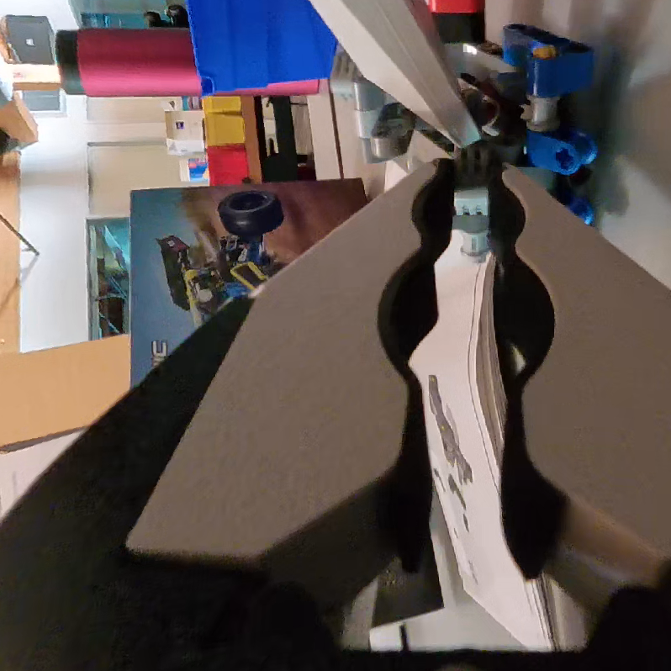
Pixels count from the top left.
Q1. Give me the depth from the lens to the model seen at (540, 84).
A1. 131 millimetres.

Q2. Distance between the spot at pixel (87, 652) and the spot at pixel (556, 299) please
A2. 65 millimetres.

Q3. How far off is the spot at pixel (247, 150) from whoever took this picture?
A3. 1877 millimetres.

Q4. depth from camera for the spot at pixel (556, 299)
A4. 92 millimetres.

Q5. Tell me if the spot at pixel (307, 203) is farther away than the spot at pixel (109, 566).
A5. Yes.

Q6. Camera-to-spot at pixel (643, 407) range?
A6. 76 millimetres.

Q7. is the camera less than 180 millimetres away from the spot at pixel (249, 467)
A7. Yes.

